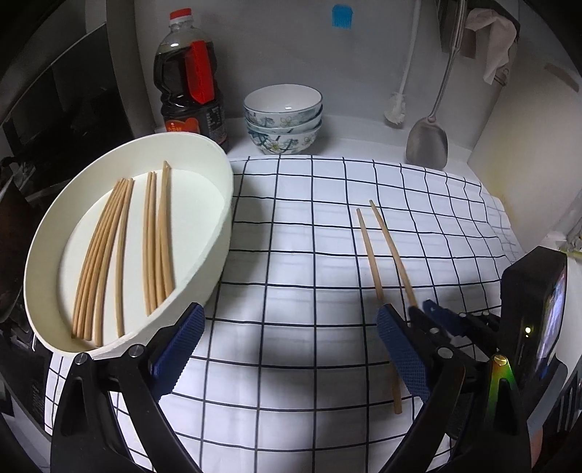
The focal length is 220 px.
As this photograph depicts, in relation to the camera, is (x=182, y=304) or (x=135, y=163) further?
(x=135, y=163)

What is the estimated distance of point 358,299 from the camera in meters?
0.21

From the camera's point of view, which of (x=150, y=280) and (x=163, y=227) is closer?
(x=150, y=280)

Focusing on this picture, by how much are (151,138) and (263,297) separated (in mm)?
263

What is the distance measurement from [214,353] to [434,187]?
379 mm

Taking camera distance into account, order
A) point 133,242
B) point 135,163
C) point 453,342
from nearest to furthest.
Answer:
point 453,342 < point 133,242 < point 135,163

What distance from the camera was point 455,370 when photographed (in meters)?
0.05

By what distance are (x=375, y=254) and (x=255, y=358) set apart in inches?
6.56

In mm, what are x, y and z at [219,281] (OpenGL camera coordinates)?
(-71, -38, -213)

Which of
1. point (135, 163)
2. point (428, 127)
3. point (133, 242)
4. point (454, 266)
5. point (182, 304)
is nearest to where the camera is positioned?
point (182, 304)

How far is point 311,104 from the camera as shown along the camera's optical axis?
0.915 feet

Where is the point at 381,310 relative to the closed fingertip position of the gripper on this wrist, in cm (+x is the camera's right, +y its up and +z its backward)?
(4.5, 0.1, 2.9)

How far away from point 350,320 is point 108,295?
24.4 cm

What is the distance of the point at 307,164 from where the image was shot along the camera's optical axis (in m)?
0.30

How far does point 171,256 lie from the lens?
200mm

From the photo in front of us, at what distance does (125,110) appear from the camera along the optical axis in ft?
0.80

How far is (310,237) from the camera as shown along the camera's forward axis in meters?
0.25

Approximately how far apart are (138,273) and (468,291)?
382 millimetres

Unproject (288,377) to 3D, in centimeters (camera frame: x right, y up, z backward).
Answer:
(-0.2, -11.2, -16.4)

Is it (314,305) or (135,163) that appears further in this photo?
(135,163)

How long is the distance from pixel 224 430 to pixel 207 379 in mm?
48

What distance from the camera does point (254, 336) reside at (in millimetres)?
184

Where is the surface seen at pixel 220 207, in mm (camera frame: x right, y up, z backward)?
(-79, 40, -240)

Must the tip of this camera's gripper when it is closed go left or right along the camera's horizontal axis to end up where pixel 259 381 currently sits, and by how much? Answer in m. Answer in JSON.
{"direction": "left", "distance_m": 0.027}

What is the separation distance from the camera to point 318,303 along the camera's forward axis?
20.6 cm

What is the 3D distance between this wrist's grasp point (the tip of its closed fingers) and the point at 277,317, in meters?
0.07

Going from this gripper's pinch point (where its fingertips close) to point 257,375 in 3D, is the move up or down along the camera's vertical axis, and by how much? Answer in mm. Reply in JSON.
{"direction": "down", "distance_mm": 76}
